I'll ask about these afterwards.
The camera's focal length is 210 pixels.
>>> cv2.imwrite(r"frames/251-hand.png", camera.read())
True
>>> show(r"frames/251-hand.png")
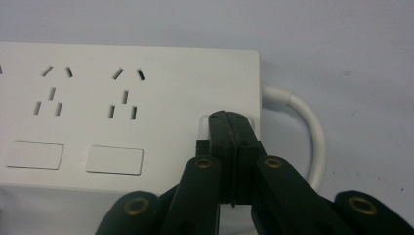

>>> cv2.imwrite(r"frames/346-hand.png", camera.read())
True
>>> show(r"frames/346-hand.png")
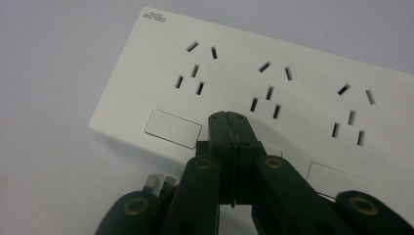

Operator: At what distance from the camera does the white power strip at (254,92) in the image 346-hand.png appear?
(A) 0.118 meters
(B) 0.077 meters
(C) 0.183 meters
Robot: (A)
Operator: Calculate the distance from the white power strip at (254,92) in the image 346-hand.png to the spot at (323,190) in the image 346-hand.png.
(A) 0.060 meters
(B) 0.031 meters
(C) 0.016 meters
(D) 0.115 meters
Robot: (A)
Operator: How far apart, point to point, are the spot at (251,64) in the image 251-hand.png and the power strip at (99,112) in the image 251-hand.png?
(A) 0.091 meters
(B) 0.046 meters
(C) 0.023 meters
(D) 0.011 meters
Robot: (A)
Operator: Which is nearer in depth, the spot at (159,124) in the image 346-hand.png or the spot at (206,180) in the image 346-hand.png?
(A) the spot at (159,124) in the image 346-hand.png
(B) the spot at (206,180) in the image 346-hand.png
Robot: (B)
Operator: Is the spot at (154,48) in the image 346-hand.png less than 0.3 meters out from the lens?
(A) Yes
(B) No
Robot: (A)
